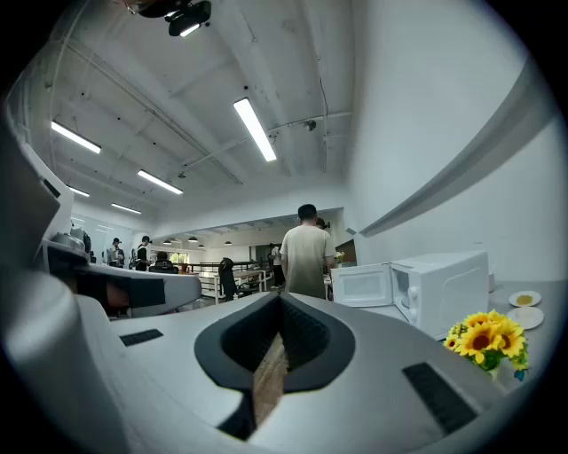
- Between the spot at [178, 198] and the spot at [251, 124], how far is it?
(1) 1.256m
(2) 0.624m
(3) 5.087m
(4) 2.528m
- (3) 5.087m
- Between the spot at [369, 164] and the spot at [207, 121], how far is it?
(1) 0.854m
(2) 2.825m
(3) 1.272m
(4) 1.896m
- (2) 2.825m
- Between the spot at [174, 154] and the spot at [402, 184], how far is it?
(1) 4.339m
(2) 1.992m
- (1) 4.339m
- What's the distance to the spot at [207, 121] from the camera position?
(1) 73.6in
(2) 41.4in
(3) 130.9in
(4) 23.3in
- (1) 73.6in
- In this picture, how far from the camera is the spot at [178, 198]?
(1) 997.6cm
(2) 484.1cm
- (2) 484.1cm
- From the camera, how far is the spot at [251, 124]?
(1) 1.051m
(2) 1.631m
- (2) 1.631m
